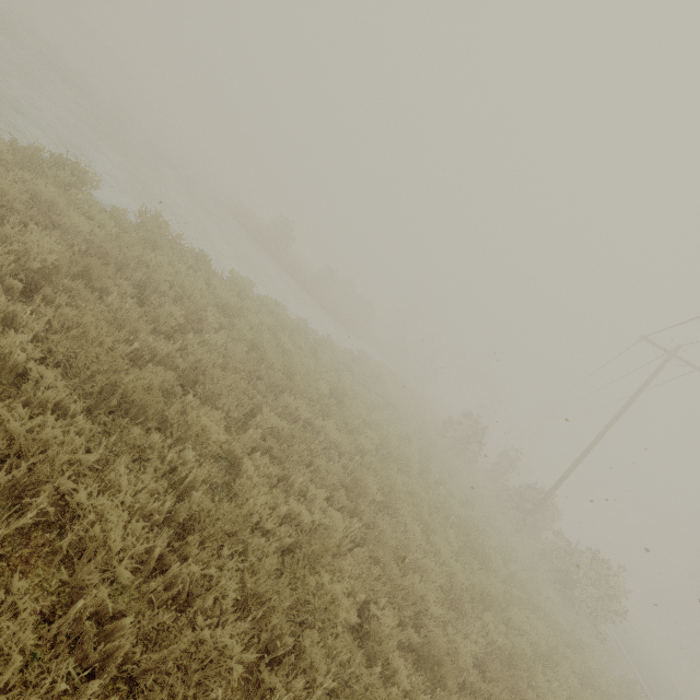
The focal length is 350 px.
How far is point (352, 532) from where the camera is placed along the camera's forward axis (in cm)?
601

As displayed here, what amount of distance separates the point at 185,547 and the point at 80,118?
16764 millimetres

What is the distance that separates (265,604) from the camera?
3426 millimetres

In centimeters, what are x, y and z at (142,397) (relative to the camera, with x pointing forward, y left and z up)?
(400, 237, -54)

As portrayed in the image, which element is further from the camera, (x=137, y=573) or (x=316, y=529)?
(x=316, y=529)

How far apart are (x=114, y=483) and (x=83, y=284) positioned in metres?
3.20

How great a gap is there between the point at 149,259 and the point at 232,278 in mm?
3650

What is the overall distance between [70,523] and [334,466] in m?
4.42

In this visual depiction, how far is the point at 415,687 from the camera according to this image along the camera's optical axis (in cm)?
419

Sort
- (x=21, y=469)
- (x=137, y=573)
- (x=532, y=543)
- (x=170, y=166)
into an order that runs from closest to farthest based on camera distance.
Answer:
(x=21, y=469)
(x=137, y=573)
(x=532, y=543)
(x=170, y=166)

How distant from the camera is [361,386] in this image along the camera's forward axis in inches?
533

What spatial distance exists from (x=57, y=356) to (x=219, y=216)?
20.3 meters

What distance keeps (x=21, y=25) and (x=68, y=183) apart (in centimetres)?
1886

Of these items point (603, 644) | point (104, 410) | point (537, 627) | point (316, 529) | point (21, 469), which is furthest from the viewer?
point (603, 644)

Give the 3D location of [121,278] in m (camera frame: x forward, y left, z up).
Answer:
(6.60, 4.30, 1.35)

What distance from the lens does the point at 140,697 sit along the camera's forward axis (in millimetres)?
2430

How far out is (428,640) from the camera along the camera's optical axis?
5.26m

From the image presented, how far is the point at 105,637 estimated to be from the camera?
252cm

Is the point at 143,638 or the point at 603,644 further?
the point at 603,644

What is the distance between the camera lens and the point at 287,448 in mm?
5859

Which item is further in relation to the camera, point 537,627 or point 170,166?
point 170,166

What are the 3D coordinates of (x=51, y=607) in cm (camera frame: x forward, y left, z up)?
(250, 213, -184)
